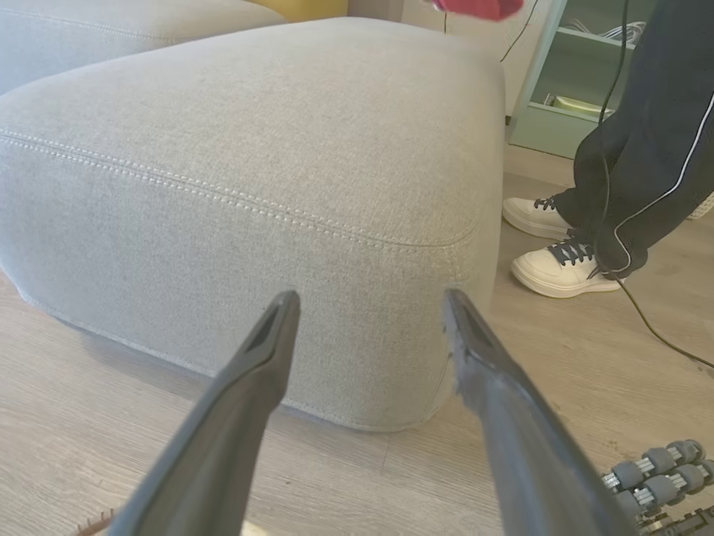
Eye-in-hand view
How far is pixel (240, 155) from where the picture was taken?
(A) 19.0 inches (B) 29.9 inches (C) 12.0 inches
(C) 12.0 inches
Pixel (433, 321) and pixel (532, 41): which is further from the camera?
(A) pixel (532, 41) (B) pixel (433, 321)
(A) pixel (532, 41)
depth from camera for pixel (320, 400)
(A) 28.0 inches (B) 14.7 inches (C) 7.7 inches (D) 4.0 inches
(B) 14.7 inches
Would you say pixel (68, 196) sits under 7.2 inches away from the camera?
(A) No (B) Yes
(A) No
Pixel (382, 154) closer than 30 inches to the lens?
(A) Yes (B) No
(A) Yes
